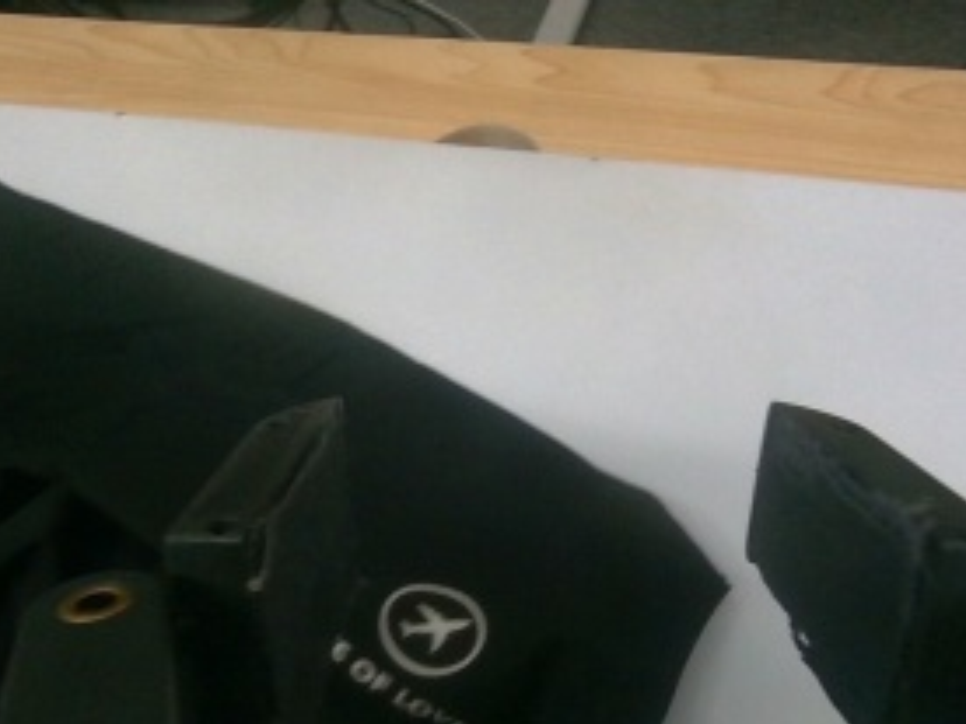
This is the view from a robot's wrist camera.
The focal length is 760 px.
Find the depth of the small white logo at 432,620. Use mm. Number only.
174
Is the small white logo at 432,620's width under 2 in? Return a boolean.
True
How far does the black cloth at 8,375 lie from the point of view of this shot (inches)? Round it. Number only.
9
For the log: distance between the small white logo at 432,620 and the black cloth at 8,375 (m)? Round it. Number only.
0.16
